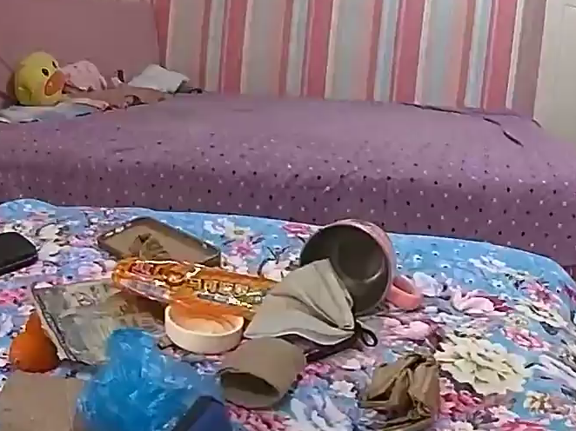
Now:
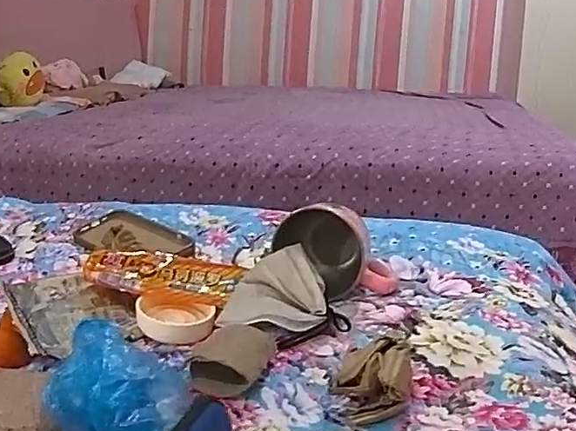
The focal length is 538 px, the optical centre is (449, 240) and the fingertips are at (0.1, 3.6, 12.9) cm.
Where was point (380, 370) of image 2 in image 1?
[410, 386]
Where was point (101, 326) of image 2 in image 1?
[135, 335]
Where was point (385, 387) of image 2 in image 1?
[414, 402]
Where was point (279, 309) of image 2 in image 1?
[308, 323]
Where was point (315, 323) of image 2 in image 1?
[343, 337]
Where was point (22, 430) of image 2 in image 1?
out of view
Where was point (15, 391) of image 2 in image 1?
[48, 397]
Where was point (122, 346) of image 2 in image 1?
[159, 356]
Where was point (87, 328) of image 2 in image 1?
[122, 337]
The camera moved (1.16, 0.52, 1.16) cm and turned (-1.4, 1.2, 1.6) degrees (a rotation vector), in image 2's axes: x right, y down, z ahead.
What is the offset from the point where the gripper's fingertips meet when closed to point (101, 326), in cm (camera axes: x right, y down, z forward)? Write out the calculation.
In image 1: (135, 335)
Lens distortion: too large to triangulate
Depth by eye ≈ 24.6 cm
Right of the camera ≈ -19.0 cm
Down from the camera ≈ 4.7 cm
Offset = (right, down, depth) - fingertips = (-19.0, 4.7, 24.6) - (0.1, 3.6, 12.9) = (-19.1, 1.1, 11.7) cm
Between the fingers? no
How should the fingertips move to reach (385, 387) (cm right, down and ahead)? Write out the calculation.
In image 1: (414, 402)
Lens distortion: too large to triangulate
Depth by eye ≈ 28.3 cm
Right of the camera ≈ -3.5 cm
Down from the camera ≈ 8.0 cm
Offset = (right, down, depth) - fingertips = (-3.5, 8.0, 28.3) - (0.1, 3.6, 12.9) = (-3.6, 4.4, 15.4) cm
Between the fingers? no
